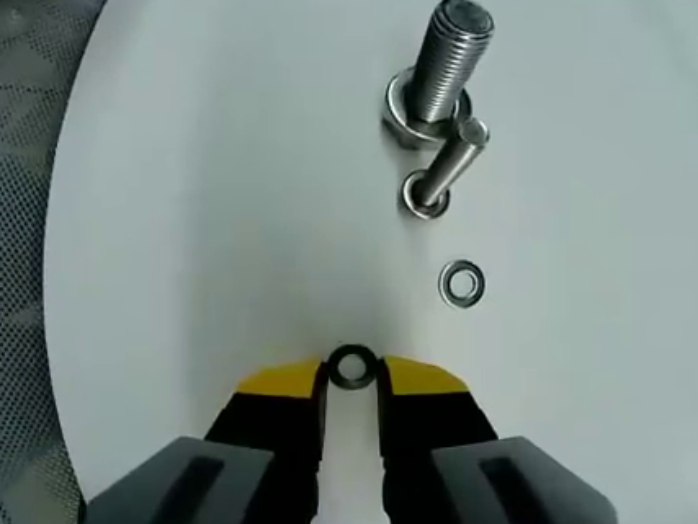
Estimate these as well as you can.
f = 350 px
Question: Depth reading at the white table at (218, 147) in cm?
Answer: 14.0 cm

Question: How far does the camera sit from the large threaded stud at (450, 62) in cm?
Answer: 9.1 cm

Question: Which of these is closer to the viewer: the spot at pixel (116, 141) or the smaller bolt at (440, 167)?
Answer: the smaller bolt at (440, 167)

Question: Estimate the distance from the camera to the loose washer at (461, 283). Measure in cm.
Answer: 13.7 cm

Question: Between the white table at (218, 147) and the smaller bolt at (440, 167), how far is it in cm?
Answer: 9.7 cm

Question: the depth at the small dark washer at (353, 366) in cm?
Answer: 13.2 cm

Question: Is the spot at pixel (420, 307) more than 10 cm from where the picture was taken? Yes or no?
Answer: yes

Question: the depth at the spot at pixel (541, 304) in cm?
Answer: 13.7 cm

